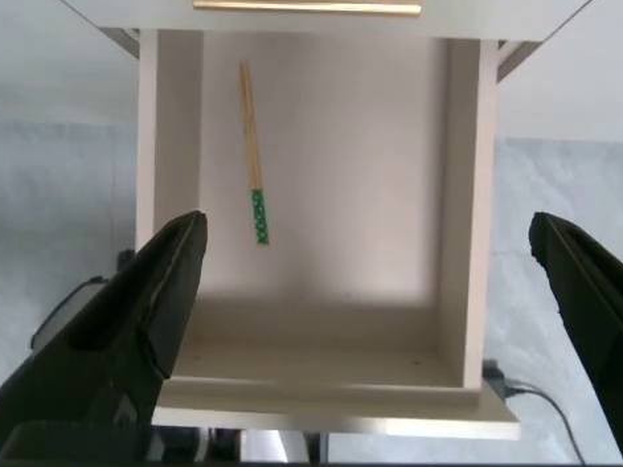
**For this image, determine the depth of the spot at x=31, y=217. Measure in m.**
About 0.951 m.

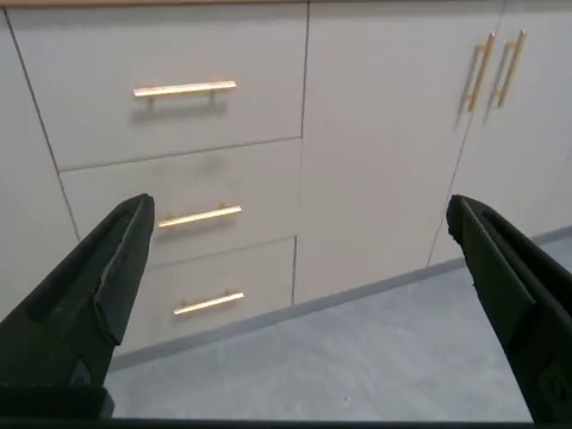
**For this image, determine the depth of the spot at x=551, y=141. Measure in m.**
About 0.987 m.

